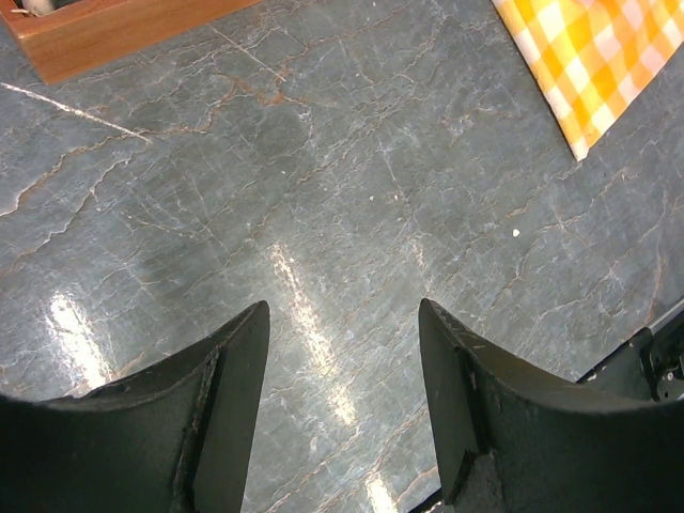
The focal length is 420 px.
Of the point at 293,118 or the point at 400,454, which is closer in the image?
the point at 293,118

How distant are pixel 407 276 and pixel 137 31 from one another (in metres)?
0.214

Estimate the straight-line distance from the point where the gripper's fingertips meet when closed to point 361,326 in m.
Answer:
0.135

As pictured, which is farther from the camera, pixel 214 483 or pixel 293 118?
pixel 293 118

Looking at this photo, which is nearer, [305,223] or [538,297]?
[305,223]

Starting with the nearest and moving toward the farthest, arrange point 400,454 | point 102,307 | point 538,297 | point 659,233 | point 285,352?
1. point 102,307
2. point 285,352
3. point 400,454
4. point 538,297
5. point 659,233

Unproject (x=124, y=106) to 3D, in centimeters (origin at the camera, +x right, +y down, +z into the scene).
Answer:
(-11.9, -8.1, 22.0)

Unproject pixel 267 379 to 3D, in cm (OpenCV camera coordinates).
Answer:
(-4.8, 7.4, 25.3)

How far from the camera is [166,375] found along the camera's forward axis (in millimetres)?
83

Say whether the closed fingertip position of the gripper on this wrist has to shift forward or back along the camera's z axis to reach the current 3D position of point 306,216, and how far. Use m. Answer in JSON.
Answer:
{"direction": "forward", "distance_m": 0.115}

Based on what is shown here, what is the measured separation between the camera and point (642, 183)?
0.421 m

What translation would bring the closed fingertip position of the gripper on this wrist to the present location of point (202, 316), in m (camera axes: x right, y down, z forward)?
(-0.081, 0.015, 0.088)

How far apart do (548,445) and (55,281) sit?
231mm

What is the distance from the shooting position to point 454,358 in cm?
9.7

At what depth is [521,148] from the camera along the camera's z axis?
0.346m

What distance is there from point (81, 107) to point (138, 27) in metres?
0.050

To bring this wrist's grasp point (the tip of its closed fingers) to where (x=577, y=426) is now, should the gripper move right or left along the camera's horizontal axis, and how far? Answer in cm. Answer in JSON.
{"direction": "right", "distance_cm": 2.7}

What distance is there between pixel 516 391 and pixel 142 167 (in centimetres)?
21.9

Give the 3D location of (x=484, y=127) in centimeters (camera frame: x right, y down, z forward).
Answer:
(10.8, -10.3, 32.9)

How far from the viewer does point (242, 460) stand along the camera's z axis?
0.362 feet

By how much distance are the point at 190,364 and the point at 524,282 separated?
31.5cm

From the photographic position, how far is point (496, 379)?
7.8 cm

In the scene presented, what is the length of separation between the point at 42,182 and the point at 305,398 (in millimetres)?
186

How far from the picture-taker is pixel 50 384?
0.206m

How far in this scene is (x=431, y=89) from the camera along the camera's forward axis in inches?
12.07

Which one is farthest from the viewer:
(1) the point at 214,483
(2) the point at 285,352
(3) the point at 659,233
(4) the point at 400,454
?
(3) the point at 659,233

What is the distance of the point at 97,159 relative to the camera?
0.215 meters
